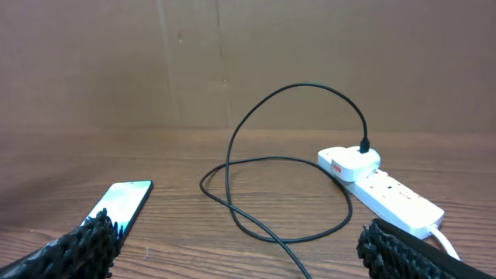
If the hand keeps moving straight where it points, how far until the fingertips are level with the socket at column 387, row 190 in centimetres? 21.9 cm
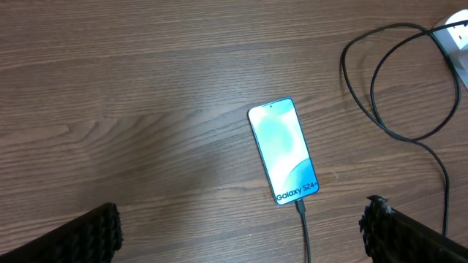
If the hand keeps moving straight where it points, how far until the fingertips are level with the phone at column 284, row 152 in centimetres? 24.9 cm
